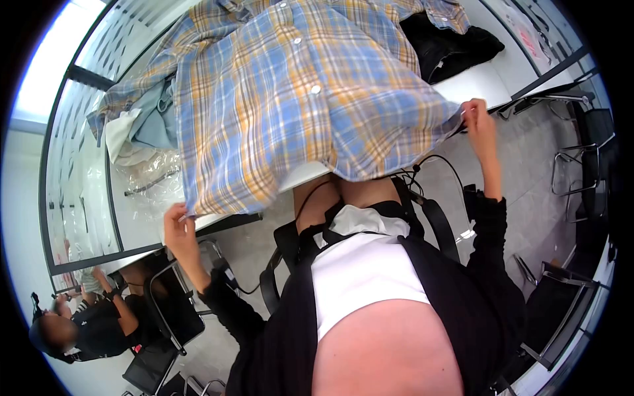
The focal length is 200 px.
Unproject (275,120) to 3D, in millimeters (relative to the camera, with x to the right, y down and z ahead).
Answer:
(-54, -111, 280)

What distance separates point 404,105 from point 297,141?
17.1 cm

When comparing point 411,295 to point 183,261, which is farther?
point 183,261

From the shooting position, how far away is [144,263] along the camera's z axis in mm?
601

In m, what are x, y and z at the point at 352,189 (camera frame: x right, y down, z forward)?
(0.113, -0.017, 0.562)

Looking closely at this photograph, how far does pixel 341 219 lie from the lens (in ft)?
1.48

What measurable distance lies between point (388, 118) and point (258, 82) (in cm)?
22.4

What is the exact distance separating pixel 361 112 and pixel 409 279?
0.769 ft

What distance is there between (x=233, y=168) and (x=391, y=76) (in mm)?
305

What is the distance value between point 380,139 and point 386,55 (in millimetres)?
162

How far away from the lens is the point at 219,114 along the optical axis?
31.8 centimetres

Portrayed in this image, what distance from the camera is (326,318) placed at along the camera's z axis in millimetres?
185

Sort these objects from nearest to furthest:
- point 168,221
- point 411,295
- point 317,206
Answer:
point 411,295
point 168,221
point 317,206

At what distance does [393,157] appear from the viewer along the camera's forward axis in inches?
13.58

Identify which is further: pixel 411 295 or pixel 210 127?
pixel 210 127

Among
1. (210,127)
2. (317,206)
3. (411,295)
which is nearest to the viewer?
(411,295)

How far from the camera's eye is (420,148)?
343mm

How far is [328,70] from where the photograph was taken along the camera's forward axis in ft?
0.92

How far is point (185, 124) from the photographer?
310mm

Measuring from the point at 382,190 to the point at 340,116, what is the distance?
0.31 metres

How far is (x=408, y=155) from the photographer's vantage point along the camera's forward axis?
1.131ft

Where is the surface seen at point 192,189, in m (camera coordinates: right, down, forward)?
(-0.216, -0.012, 0.322)

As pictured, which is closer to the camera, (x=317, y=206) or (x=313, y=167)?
(x=313, y=167)
